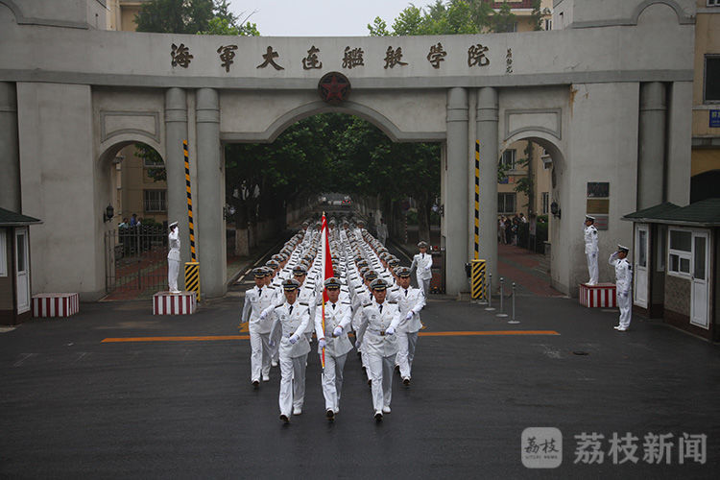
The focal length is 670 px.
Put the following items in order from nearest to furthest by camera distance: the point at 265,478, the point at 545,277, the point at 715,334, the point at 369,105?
the point at 265,478 < the point at 715,334 < the point at 369,105 < the point at 545,277

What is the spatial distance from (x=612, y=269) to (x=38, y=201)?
1665 cm

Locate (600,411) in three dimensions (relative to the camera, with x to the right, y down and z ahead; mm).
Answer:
(3323, 2368, 9203)

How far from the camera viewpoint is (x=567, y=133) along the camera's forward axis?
65.3ft

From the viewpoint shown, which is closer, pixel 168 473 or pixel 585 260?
pixel 168 473

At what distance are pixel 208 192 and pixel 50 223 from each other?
4.52 m

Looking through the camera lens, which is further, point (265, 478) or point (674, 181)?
point (674, 181)

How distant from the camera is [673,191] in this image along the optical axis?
19422 millimetres

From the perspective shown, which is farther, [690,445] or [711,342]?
[711,342]

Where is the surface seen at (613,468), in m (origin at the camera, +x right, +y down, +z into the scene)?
(2.81, 2.53, 7.36)

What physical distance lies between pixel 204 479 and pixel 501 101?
1578 centimetres

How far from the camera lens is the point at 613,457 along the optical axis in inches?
302

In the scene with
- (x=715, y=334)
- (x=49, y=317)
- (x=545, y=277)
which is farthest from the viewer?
(x=545, y=277)

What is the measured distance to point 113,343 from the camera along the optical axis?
13.9 metres

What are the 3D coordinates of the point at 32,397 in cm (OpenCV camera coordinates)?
(-496, 239, 1007)

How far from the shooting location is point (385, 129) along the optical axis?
68.2ft

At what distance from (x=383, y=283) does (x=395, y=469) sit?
3002 mm

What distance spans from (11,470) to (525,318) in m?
12.1

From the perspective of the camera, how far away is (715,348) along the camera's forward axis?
12914mm

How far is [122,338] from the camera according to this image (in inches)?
565

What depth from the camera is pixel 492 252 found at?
20062mm

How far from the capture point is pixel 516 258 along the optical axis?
105ft

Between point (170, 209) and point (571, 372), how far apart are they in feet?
42.6
